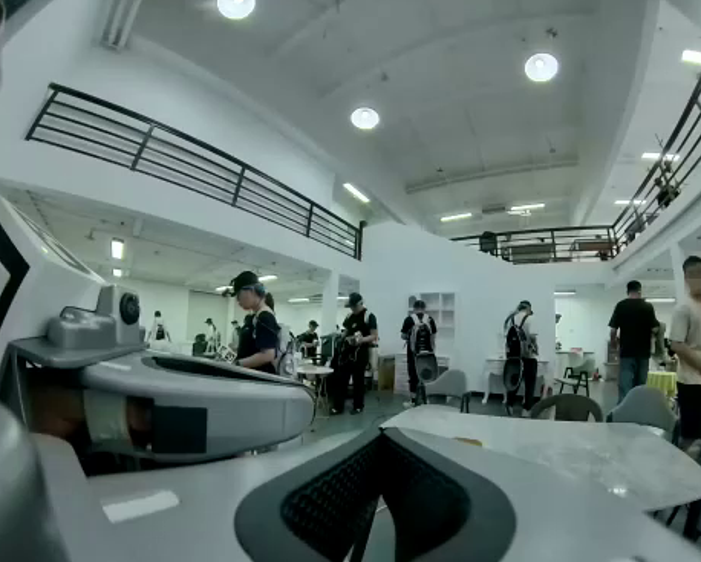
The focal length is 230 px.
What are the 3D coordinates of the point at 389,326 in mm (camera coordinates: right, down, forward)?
(745, 882, 4362)

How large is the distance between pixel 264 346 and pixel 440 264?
355.0cm

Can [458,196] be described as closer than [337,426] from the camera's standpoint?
No

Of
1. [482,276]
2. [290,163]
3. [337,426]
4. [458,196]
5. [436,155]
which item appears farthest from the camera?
[458,196]

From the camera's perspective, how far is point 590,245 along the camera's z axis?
11.365ft

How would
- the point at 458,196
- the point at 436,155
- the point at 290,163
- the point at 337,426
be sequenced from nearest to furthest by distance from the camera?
the point at 337,426
the point at 290,163
the point at 436,155
the point at 458,196

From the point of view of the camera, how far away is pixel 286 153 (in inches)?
170.93

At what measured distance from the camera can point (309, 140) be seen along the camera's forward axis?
4447 millimetres

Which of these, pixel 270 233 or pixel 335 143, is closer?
pixel 270 233

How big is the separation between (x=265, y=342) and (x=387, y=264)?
3.737 m

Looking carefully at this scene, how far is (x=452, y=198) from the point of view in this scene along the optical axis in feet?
23.380

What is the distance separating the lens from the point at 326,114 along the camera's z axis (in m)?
4.432

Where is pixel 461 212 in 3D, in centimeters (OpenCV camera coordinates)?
(377.9, -251.0, 749.3)

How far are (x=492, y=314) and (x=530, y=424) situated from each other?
120.83 inches

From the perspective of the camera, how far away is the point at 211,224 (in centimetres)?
299.0

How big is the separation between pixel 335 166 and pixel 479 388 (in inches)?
212.60

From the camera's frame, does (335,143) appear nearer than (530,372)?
No

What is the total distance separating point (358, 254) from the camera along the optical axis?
5427mm

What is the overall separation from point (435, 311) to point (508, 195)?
5193 millimetres

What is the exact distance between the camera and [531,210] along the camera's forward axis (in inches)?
242.44

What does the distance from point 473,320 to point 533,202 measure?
5360 millimetres

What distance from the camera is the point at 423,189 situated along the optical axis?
6940mm

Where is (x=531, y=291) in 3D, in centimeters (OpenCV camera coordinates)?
(293.4, 8.7, 310.2)
